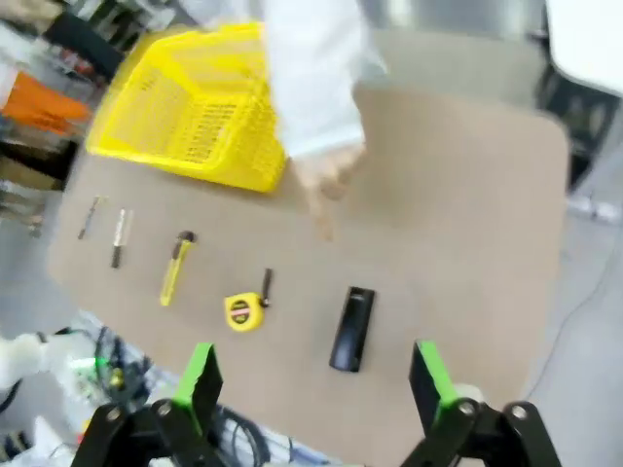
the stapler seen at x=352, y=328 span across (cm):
4
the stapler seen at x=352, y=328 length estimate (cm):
11
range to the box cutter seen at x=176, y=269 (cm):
63
